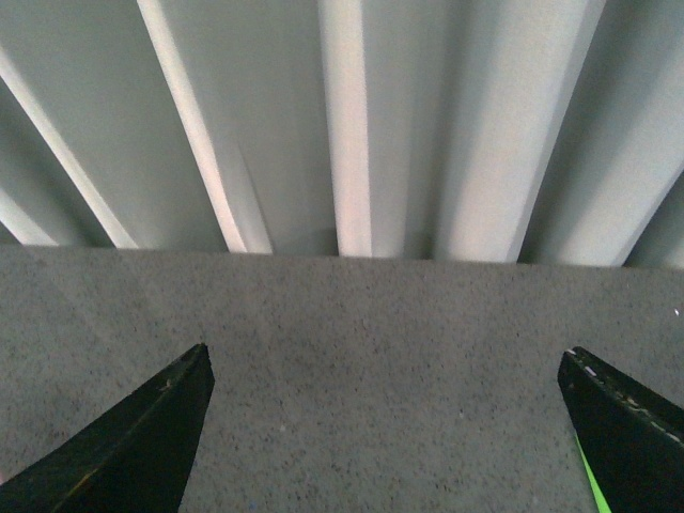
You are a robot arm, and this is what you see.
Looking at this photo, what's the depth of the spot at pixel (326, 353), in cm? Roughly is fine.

approx. 38 cm

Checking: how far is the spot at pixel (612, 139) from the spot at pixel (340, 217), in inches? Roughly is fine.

approx. 10 in

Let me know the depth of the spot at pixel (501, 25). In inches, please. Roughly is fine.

approx. 11 in

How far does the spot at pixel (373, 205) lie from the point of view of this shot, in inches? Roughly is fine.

approx. 16 in

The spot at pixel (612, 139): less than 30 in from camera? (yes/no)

yes

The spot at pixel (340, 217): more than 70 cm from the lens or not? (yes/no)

no

